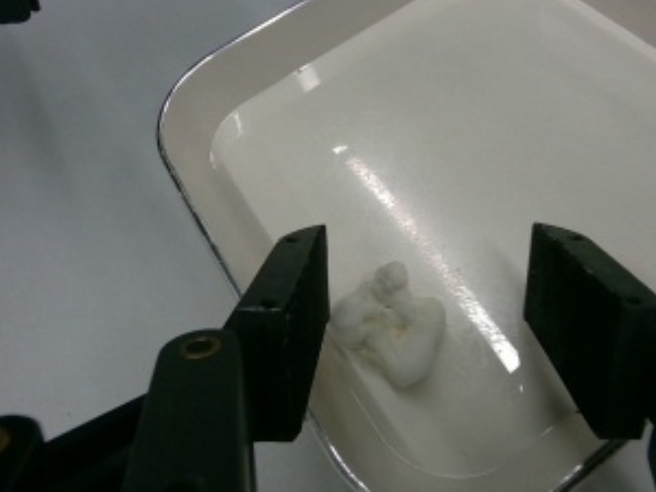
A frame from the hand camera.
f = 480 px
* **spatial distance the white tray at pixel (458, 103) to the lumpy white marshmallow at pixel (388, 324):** 76 millimeters
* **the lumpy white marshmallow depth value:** 107 millimeters
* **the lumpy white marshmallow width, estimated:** 24 millimeters
